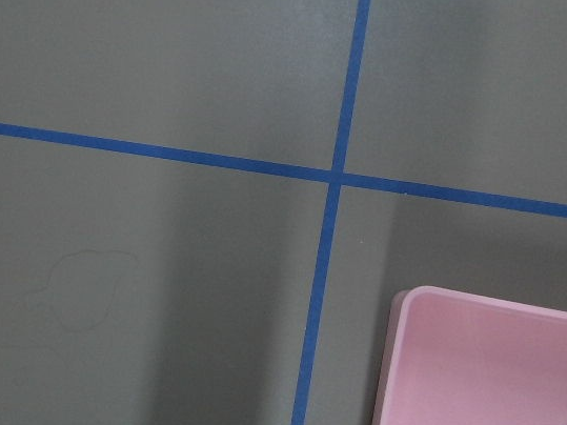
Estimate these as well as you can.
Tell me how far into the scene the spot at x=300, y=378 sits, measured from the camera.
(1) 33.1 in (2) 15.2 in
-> 2
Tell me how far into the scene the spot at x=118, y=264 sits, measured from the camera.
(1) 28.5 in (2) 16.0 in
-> 2
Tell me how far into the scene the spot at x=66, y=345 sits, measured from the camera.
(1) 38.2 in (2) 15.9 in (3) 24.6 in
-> 2
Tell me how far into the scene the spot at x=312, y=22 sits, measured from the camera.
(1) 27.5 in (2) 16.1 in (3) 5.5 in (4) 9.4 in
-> 2
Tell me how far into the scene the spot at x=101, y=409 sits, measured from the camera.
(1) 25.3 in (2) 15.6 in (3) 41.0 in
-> 2
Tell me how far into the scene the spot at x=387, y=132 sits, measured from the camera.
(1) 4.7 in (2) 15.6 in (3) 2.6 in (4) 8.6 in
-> 2
